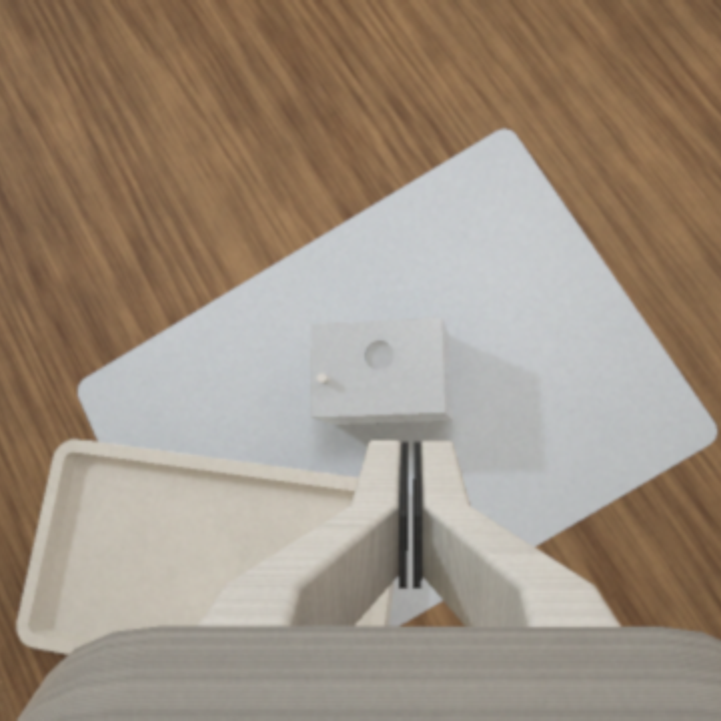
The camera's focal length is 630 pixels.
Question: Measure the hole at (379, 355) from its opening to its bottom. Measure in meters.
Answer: 0.004 m.

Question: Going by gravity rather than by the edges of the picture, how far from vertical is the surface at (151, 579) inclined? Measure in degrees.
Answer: 90°.

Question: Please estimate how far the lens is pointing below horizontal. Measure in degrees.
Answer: 74°.

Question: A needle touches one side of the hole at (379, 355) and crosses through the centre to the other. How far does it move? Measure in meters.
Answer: 0.018 m.

